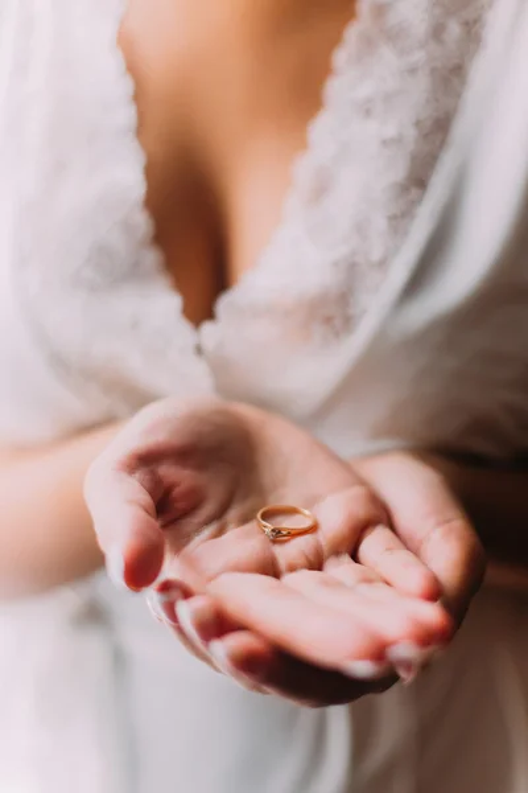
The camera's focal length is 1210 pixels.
please estimate depth for the gold ring
I need it in inches. Roughly is fine. Return JSON.
=> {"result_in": 15}
the camera and the point at (x=333, y=422) more than 40 in apart? Return JSON.
=> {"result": false}
Compute the depth of the point at (x=276, y=97) in camera coordinates. I need it in inches. Roughly is fine. Return JSON.
=> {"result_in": 18}
How far from the camera would you say the point at (x=147, y=150) is, in inches? Roughly is fine. Return JSON.
=> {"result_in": 18}
In this image, is the point at (x=268, y=335) over 30 in away from the camera? Return JSON.
=> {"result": false}
How far from the gold ring near (x=283, y=529) is the point at (x=333, y=422), in inches? Roughly is fine. Return JSON.
=> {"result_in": 3}
Between the point at (x=147, y=150) and the point at (x=268, y=335), how far is it, in inches? Roughly is fine. Return JSON.
=> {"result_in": 3}
